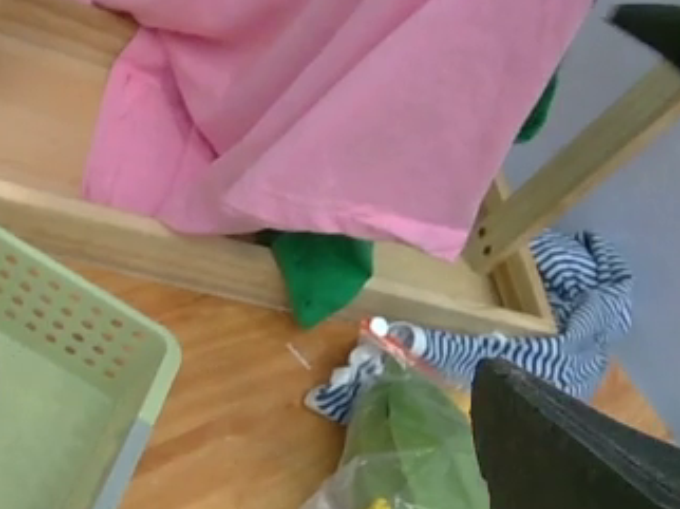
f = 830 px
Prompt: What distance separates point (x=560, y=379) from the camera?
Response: 0.769m.

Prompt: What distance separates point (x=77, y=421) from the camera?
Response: 0.515m.

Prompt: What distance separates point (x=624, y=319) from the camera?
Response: 0.892m.

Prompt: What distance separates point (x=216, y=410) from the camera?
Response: 0.585m.

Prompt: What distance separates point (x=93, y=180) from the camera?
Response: 0.635m.

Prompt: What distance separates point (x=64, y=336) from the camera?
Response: 0.511m.

